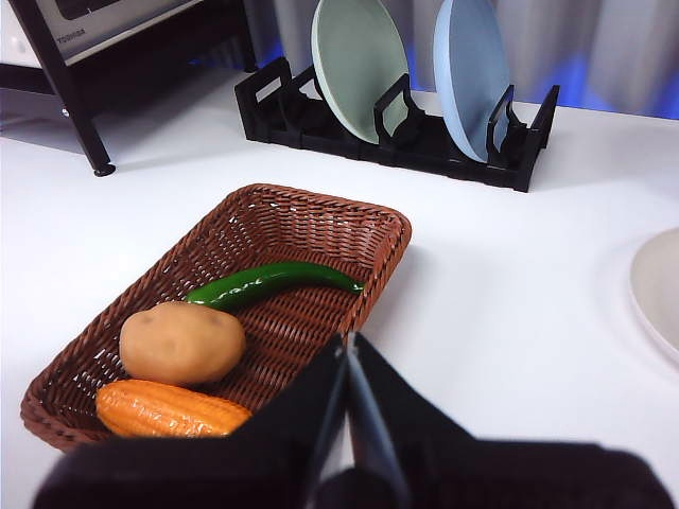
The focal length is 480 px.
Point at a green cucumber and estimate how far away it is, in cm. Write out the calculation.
Position in the image: (271, 284)
Endpoints: (183, 298), (345, 274)
Apparent size = sqrt((345 - 183)^2 + (298 - 274)^2) = 164 px
Real size ≈ 14.3 cm
Depth = focal length * real size / apparent size = 480 * 14.3 / 164 = 41.9 cm
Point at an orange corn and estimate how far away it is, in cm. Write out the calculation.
Position in the image: (171, 409)
Endpoints: (96, 408), (245, 408)
Apparent size = 245 - 96 = 149 px
Real size ≈ 10.5 cm
Depth = focal length * real size / apparent size = 480 * 10.5 / 149 = 33.8 cm
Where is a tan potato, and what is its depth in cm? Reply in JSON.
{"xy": [181, 341], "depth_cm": 34.1}
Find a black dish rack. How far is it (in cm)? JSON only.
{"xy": [393, 132], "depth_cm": 66.2}
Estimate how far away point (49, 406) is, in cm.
32.4
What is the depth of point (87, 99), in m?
0.609
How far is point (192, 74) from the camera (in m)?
0.945
